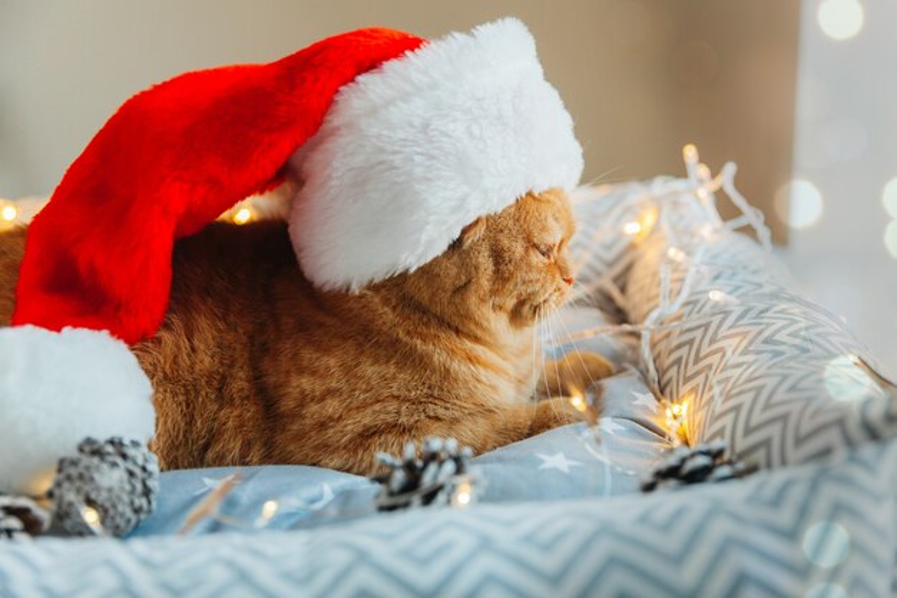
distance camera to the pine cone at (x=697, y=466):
80.9 cm
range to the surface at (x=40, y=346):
86.1 cm
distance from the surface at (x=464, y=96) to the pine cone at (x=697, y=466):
30.3 cm
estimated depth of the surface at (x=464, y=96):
91.8 cm
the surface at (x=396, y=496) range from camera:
81.7 cm
